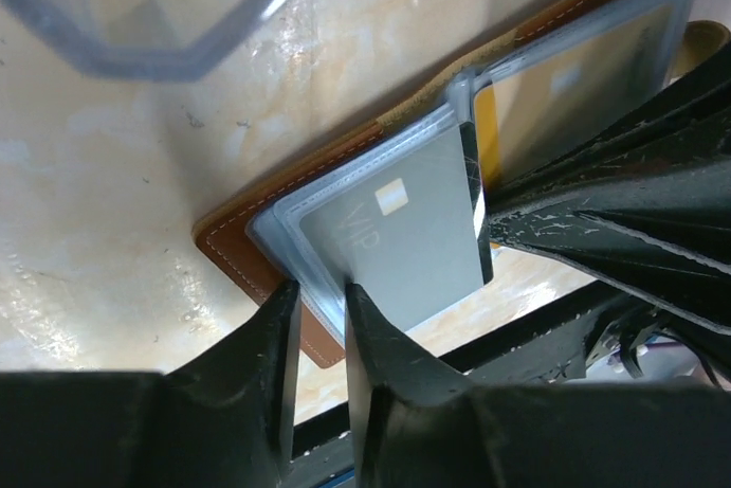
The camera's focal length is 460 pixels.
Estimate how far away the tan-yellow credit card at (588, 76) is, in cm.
13.7
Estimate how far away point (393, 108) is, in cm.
12.2
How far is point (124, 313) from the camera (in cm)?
13.0
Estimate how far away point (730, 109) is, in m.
0.101
